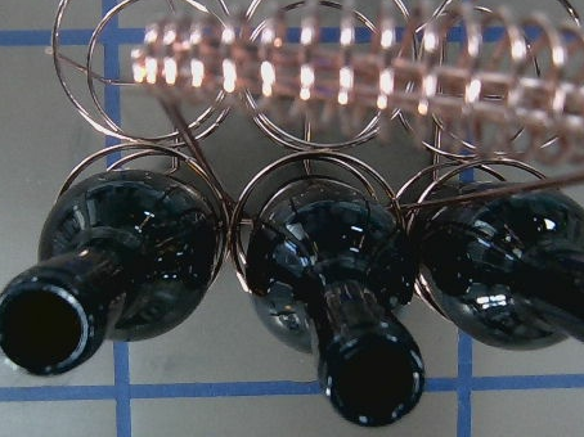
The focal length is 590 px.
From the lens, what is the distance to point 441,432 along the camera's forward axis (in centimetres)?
41.5

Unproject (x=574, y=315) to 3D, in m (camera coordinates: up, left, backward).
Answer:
(-0.030, -0.087, -0.183)

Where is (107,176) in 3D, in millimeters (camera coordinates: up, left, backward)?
(16, 73, -235)

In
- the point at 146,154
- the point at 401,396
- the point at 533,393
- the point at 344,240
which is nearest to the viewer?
the point at 401,396

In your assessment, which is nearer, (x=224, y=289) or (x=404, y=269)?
(x=404, y=269)

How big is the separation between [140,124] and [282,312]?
20.7 cm

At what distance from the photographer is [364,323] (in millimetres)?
160

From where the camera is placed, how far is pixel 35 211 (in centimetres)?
39.3

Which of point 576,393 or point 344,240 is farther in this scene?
point 576,393

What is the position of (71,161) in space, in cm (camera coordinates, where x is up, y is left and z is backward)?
(3.8, 14.6, -39.3)

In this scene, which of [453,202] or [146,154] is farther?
[146,154]

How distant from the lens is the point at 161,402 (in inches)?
15.95

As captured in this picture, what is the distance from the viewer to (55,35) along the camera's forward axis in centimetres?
37.5

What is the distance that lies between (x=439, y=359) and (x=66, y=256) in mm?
312

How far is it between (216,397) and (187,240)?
0.21m

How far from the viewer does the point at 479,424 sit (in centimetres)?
41.6

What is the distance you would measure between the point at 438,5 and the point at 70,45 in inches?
9.55

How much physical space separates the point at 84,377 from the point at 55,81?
199 millimetres

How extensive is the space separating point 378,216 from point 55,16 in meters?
0.26

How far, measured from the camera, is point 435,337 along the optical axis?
0.41 meters

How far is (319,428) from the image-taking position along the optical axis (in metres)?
0.41

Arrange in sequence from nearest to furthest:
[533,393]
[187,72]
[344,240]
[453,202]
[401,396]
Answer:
[187,72] < [401,396] < [344,240] < [453,202] < [533,393]

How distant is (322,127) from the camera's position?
39.8 centimetres
